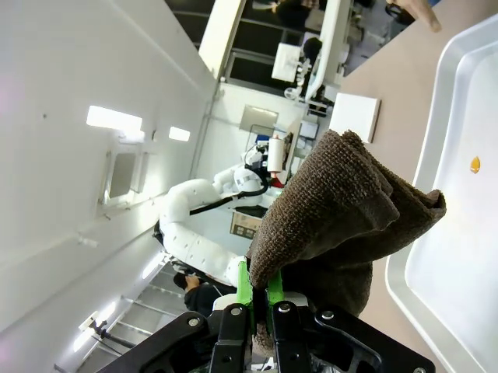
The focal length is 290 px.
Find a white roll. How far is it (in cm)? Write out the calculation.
Position in the image: (275, 148)
Endpoints: (274, 172), (277, 138)
Span in the image = √((277 − 274)² + (172 − 138)²) = 34 px
Actual span ≈ 10.7 cm
Depth = focal length × actual span / span in the image = 290 × 10.7 / 34 = 91.3 cm
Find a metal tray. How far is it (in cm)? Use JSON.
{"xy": [441, 280], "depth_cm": 26.2}
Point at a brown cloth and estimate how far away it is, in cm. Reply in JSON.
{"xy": [345, 213], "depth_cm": 11.0}
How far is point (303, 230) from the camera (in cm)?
11.3
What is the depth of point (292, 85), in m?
5.348
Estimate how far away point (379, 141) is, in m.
0.564
